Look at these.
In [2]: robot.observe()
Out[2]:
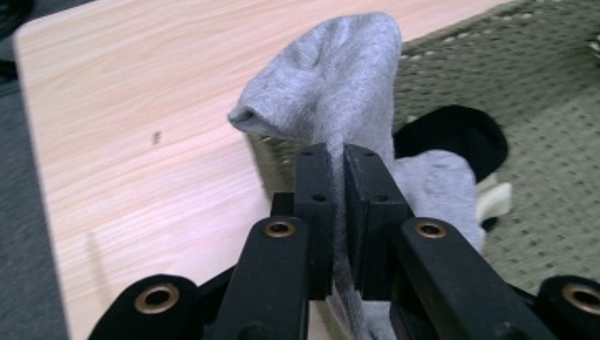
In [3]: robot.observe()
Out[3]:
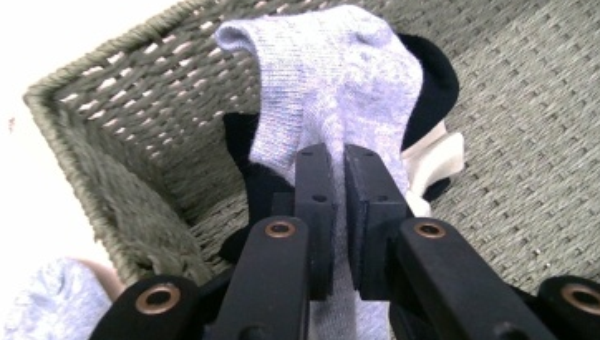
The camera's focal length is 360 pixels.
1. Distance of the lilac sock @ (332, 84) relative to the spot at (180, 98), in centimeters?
That's roughly 10.4 centimetres.
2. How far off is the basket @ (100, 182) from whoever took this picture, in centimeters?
Maybe 14.5 centimetres.
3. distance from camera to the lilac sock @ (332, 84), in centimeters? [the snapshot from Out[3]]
I'd say 13.0 centimetres.
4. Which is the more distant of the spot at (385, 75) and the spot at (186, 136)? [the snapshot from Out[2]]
The spot at (186, 136) sits farther back.
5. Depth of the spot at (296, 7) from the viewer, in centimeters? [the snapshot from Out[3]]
Around 19.0 centimetres.
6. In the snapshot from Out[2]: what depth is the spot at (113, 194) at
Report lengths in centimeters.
About 33.2 centimetres.
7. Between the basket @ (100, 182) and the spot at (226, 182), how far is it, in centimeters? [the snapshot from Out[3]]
Just about 10.8 centimetres.
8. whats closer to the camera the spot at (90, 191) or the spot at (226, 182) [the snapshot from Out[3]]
It's the spot at (90, 191).
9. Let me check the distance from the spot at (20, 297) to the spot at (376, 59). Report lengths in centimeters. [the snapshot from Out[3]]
I'd say 27.0 centimetres.
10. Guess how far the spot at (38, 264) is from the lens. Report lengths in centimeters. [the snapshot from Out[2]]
Estimated at 93.3 centimetres.
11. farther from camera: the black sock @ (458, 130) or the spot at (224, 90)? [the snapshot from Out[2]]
The spot at (224, 90), by depth.
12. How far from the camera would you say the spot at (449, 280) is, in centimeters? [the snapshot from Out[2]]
That's 6.0 centimetres.
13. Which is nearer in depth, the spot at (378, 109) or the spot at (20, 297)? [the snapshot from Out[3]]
The spot at (378, 109), it seems.
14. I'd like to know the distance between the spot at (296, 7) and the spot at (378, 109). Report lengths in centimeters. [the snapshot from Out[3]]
It comes to 8.7 centimetres.
